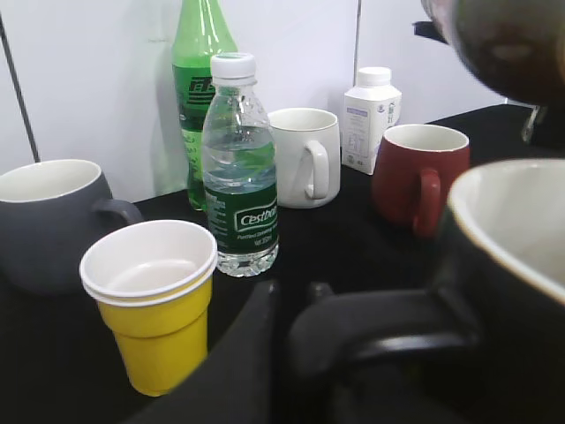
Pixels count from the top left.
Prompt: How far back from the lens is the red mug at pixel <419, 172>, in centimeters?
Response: 39.4 centimeters

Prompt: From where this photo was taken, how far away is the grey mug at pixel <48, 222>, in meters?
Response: 0.310 meters

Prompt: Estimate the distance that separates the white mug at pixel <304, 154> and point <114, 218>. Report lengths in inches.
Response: 7.6 inches

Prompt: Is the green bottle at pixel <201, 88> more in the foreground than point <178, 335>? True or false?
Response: false

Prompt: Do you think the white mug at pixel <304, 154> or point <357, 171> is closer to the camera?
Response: the white mug at pixel <304, 154>

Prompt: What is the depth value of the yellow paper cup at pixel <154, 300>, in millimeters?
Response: 220 millimeters

